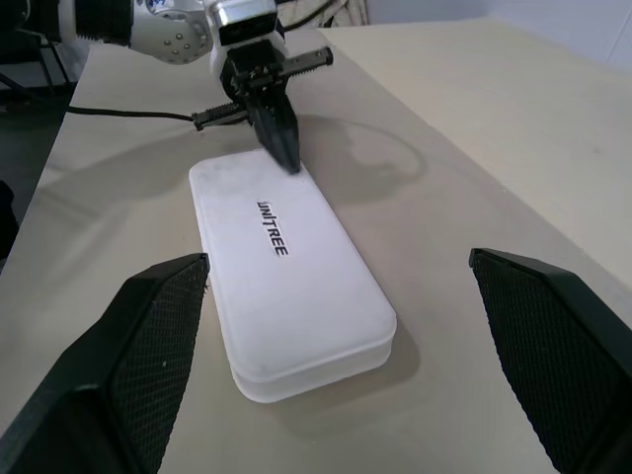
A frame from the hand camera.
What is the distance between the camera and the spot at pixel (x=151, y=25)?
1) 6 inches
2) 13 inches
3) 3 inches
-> 2
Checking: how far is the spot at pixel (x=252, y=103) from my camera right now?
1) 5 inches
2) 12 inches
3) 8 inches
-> 2
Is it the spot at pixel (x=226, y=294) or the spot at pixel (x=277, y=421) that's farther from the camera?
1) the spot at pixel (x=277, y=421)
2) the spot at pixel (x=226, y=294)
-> 2
